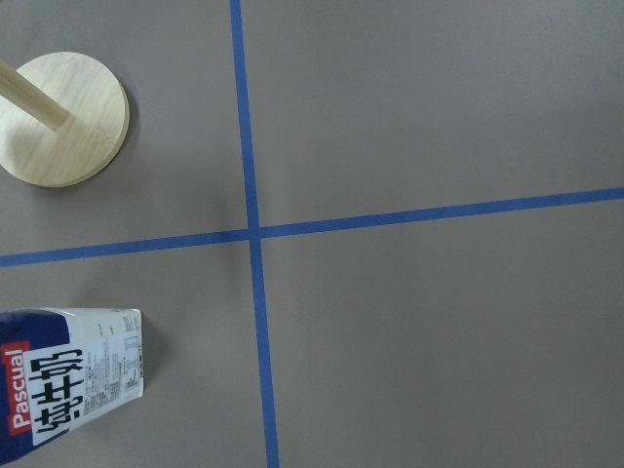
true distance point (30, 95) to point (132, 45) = 10.9 cm
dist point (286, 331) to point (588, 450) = 25.7 cm
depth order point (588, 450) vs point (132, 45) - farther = point (132, 45)
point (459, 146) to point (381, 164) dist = 7.0 cm
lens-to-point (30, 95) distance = 35.5 cm
